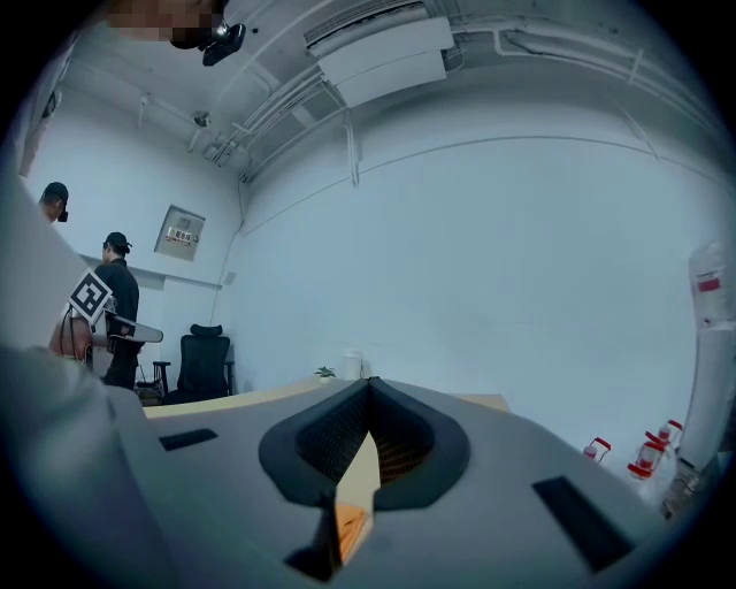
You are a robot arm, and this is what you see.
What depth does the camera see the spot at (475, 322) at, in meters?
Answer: 0.673 m
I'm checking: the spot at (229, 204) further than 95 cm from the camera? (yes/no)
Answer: Yes
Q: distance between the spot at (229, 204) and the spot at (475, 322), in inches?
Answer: 108.6 in
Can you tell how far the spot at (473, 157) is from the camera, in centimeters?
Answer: 76.5 cm
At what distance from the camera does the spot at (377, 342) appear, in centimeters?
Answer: 85.7 cm
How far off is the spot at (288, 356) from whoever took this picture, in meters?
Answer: 1.132 m
